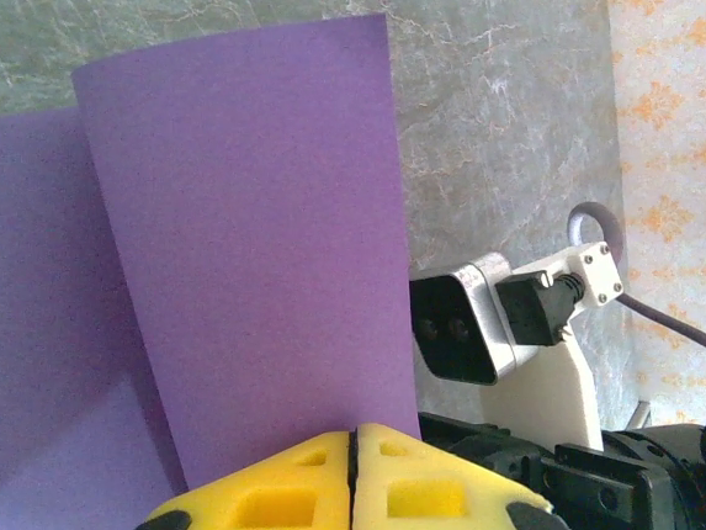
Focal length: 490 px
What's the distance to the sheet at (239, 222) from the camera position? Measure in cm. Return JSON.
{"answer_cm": 7.9}

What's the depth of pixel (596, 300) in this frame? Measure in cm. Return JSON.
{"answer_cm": 15.8}

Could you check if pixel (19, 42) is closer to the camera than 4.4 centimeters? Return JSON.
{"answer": false}

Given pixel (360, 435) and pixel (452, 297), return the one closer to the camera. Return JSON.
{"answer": "pixel (360, 435)"}

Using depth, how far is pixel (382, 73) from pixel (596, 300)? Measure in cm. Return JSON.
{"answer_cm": 11.6}

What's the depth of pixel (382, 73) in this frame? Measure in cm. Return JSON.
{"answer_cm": 8.1}

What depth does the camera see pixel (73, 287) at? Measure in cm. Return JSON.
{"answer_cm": 11.1}

